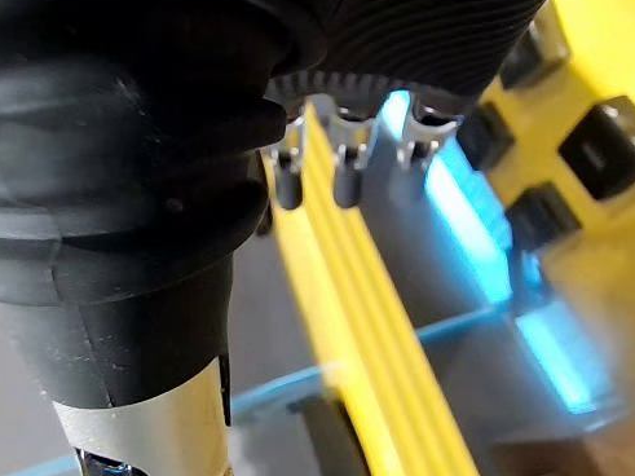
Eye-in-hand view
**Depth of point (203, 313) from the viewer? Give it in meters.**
0.076

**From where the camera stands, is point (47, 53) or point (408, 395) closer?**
point (47, 53)

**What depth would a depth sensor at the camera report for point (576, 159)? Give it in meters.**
0.611

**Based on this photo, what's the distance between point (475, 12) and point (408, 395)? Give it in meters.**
0.301

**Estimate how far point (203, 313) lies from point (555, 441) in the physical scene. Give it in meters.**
0.523

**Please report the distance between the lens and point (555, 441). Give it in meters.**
0.452

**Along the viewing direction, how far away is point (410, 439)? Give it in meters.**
0.304

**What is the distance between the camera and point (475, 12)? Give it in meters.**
0.080

